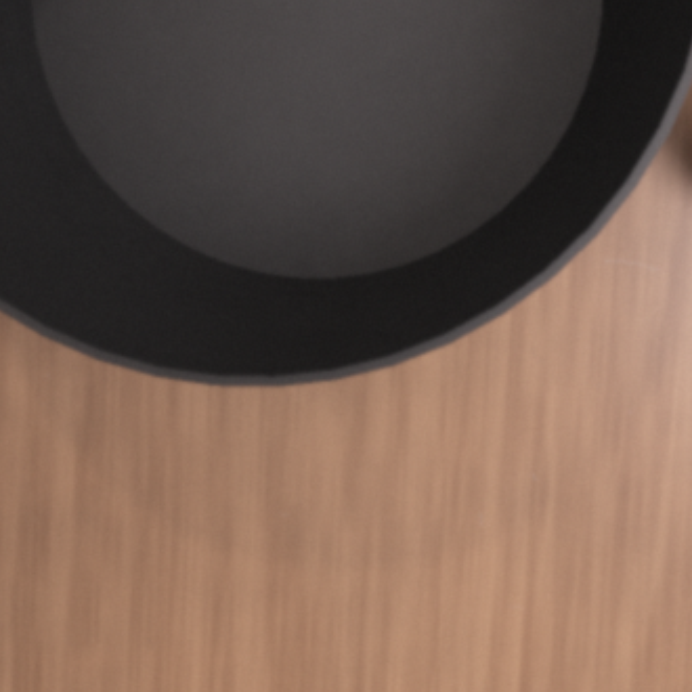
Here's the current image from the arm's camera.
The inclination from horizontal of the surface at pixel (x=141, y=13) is 0 degrees.
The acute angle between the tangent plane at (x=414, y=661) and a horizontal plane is 0 degrees.
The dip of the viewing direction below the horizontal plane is 79 degrees.
